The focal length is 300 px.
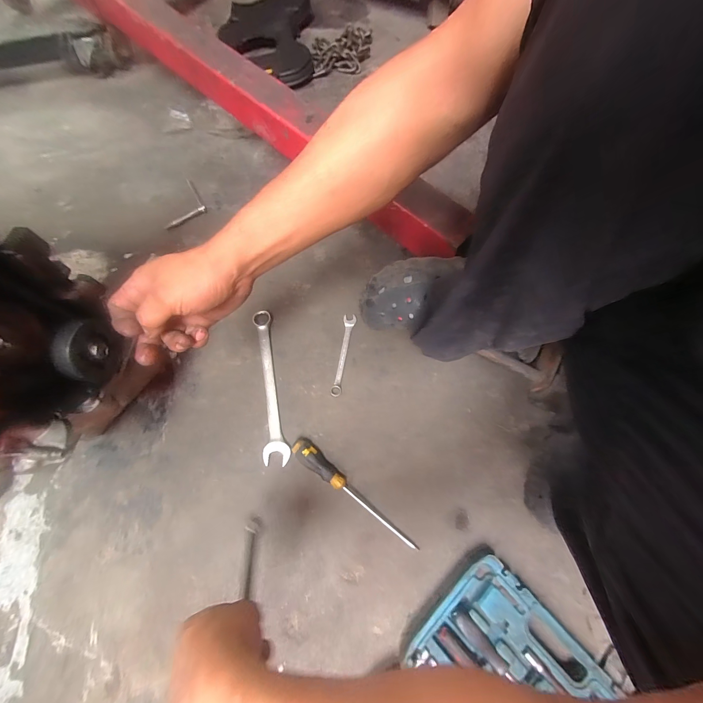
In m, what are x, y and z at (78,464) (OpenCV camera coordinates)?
(-0.453, 0.187, 0.495)

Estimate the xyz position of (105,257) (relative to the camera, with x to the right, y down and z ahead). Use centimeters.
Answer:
(-51.5, -19.7, 62.5)

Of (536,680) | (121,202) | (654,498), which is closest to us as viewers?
(654,498)

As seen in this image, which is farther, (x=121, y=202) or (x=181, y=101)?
(x=181, y=101)

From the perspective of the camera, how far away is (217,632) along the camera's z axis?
0.727ft

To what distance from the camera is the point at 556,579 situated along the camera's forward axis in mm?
455

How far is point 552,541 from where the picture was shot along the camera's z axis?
468mm

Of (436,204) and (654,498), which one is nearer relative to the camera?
(654,498)

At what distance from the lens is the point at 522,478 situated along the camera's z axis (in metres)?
0.50

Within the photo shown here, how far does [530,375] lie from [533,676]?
1.371 feet

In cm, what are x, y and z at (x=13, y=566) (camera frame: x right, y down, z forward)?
(-51.3, 32.6, 45.3)

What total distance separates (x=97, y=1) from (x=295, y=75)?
1.335 feet

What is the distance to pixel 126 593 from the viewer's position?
440mm

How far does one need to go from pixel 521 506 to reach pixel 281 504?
0.39 meters

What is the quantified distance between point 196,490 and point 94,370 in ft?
0.84

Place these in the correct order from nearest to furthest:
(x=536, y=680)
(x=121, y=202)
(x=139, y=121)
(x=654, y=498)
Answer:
(x=654, y=498) < (x=536, y=680) < (x=121, y=202) < (x=139, y=121)

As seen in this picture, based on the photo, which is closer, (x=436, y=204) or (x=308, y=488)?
(x=436, y=204)

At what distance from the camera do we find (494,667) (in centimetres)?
40.2

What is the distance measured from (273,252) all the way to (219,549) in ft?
1.50

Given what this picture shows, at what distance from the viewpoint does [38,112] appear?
0.77 m

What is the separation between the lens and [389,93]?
0.794ft

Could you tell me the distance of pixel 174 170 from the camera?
0.72m
